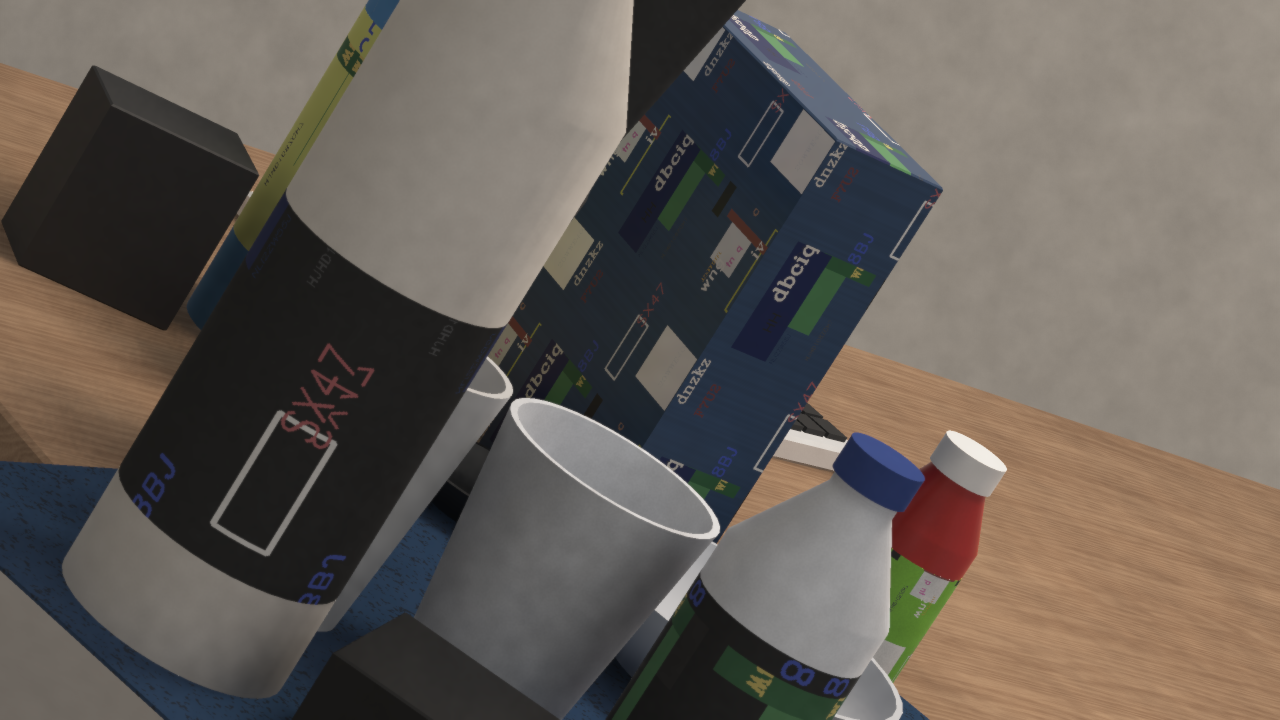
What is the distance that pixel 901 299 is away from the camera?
14.501 ft

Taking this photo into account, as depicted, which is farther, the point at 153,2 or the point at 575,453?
the point at 153,2

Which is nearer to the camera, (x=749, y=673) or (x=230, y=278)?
(x=749, y=673)

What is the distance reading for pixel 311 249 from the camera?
1.536 meters

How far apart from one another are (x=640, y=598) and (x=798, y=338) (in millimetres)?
272

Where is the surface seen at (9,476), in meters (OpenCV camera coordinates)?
(-0.225, 0.042, 1.646)

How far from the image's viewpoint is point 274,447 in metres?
1.544

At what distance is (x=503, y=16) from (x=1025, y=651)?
2.545 ft

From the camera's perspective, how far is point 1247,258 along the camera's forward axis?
14.140 feet

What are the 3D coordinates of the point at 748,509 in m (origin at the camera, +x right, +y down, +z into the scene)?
(0.051, 0.070, 2.162)

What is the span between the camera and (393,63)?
1528 millimetres

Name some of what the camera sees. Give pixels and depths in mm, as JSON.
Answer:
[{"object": "box", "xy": [129, 198], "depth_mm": 1873}, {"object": "cup", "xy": [562, 552], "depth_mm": 1645}]

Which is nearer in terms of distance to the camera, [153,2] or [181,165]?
[181,165]

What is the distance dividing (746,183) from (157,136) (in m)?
0.243

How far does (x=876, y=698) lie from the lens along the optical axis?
187.4cm

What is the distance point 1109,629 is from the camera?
92.20 inches

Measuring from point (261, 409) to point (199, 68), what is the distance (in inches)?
123.05

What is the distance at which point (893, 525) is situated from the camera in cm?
193.3
